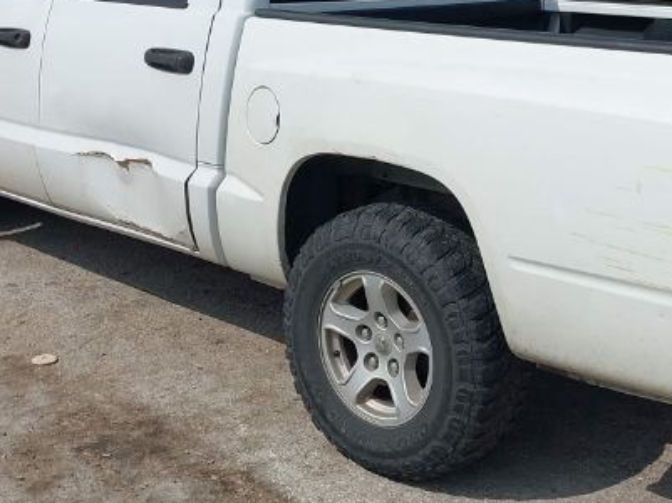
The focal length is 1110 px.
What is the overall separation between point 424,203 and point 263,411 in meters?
1.03

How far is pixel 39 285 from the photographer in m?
5.23

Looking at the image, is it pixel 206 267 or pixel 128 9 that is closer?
pixel 128 9

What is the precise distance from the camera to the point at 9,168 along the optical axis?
481 cm

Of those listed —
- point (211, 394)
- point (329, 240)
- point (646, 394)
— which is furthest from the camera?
point (211, 394)

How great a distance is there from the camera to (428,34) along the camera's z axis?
127 inches

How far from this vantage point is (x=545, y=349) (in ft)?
9.97

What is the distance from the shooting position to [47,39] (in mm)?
4501

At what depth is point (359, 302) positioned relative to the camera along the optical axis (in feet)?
11.8

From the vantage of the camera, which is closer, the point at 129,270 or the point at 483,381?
the point at 483,381

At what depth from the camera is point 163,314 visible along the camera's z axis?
4.88 metres

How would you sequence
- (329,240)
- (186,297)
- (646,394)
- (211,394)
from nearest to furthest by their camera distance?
(646,394), (329,240), (211,394), (186,297)

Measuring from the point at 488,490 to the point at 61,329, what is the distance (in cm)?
210

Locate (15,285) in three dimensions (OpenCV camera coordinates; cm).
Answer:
(-147, 15, 523)

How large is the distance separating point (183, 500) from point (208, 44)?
1.51 meters

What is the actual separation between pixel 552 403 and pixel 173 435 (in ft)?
4.46

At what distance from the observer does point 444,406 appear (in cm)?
328

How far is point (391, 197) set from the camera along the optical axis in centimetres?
359

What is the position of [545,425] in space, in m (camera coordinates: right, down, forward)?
(0.74, 0.61, 3.90)

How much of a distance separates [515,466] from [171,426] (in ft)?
3.87

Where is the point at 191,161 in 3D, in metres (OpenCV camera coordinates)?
(-0.51, -0.32, 3.96)

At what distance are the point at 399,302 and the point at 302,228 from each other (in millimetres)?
632

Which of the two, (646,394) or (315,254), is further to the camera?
(315,254)
